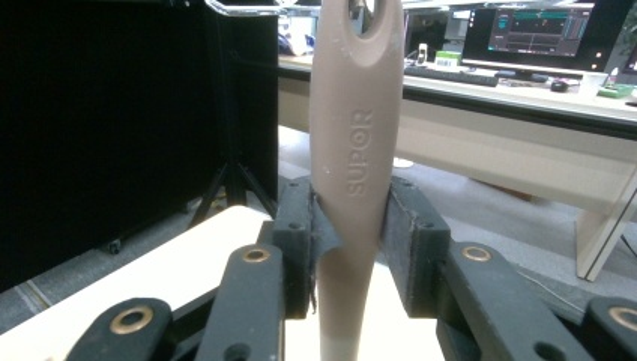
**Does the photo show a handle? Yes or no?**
Yes

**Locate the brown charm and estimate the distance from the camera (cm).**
Not in the image

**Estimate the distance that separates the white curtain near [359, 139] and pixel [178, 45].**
Not in frame

